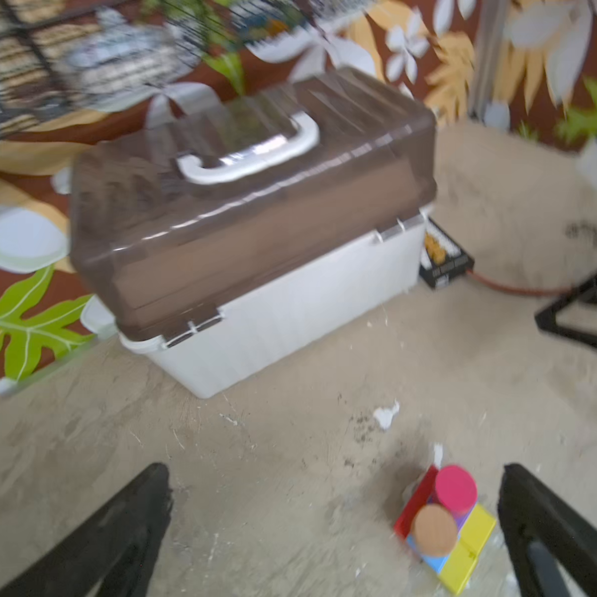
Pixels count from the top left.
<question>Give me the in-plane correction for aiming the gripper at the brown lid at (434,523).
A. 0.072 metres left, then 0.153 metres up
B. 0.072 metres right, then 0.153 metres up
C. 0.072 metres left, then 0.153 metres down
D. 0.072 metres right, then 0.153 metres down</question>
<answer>D. 0.072 metres right, then 0.153 metres down</answer>
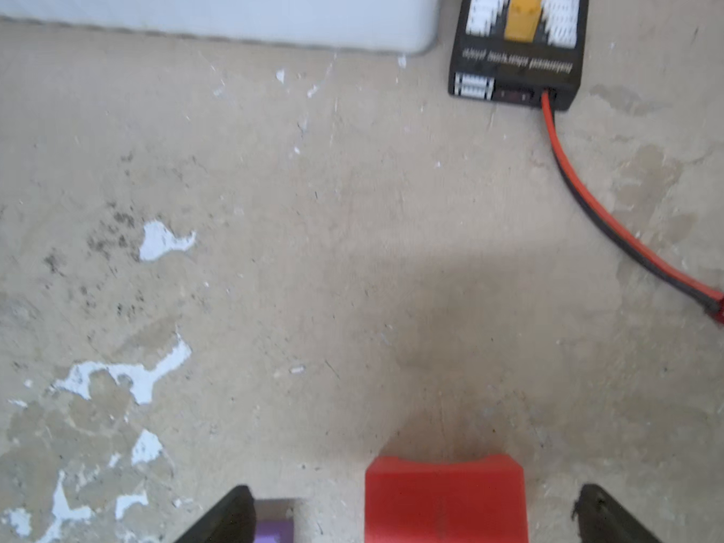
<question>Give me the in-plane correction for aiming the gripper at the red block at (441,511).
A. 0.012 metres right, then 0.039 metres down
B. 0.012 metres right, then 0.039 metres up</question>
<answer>A. 0.012 metres right, then 0.039 metres down</answer>
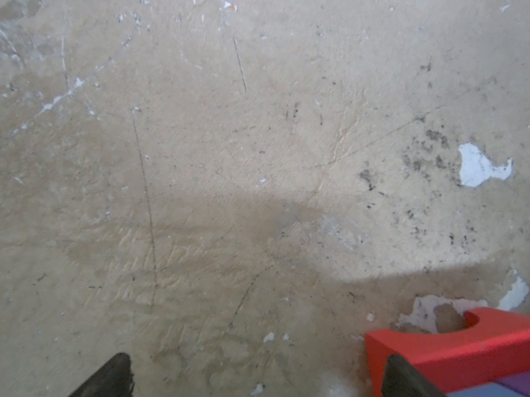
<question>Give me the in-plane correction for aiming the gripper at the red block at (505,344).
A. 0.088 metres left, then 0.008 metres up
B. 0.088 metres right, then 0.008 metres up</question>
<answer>B. 0.088 metres right, then 0.008 metres up</answer>
